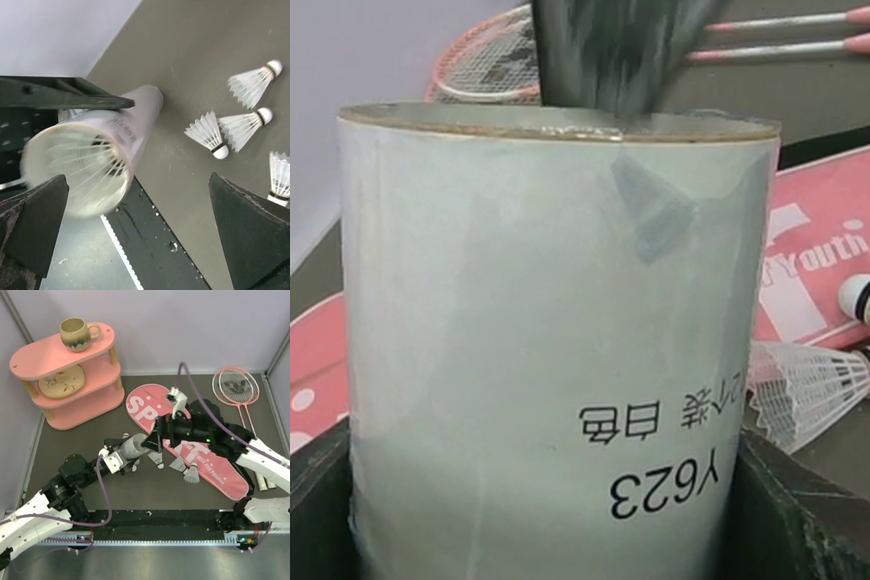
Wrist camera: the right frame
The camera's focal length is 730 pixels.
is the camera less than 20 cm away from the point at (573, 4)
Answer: yes
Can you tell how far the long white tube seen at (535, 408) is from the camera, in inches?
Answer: 3 in
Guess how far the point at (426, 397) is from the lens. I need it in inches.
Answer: 3 in
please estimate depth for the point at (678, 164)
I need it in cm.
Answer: 8 cm
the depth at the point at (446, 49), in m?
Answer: 0.86 m
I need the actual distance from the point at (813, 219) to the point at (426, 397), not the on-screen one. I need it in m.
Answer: 0.43 m
